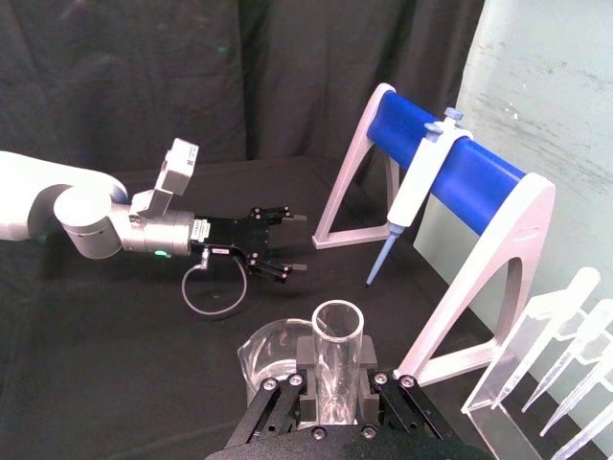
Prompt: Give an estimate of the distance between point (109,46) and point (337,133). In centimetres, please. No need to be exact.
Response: Roughly 50 centimetres

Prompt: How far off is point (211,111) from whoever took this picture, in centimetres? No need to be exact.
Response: Roughly 79 centimetres

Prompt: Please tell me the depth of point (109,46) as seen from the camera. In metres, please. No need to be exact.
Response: Roughly 0.68 metres

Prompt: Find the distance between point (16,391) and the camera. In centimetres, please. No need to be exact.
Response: Roughly 41 centimetres

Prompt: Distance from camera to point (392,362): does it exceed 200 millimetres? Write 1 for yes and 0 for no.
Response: 1

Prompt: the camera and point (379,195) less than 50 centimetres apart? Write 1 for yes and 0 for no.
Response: 0

